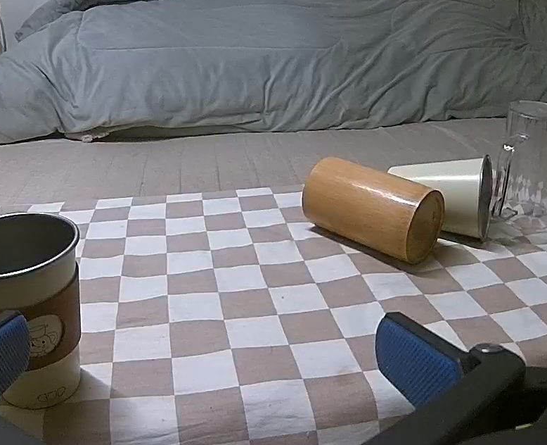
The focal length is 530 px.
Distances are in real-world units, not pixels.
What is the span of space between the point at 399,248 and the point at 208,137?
29.94 inches

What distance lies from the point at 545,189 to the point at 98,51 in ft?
3.186

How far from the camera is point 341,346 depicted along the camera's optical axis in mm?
362

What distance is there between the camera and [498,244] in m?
0.494

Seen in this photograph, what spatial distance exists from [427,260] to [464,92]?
92.8cm

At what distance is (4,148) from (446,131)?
0.982 meters

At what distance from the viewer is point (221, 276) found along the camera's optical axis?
44.7 cm

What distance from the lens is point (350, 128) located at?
120.0 cm

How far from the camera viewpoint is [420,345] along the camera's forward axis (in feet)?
0.415

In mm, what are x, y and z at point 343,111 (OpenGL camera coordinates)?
(165, 254, -1196)

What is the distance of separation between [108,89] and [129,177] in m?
0.291

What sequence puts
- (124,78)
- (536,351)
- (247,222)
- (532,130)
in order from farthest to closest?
(124,78), (247,222), (532,130), (536,351)

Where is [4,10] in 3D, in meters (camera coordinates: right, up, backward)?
(-0.774, 0.620, -1.301)

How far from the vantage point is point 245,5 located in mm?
1275

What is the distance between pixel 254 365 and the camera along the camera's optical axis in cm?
34.2

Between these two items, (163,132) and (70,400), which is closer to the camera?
(70,400)

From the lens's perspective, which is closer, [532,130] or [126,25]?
[532,130]

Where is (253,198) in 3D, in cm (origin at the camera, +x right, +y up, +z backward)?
(-2.3, 2.7, -60.1)

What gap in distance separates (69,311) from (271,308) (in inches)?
6.64

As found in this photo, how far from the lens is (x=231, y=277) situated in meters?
0.448

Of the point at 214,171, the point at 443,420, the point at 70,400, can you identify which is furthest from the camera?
the point at 214,171

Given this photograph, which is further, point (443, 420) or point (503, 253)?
point (503, 253)

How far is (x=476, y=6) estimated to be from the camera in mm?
1423
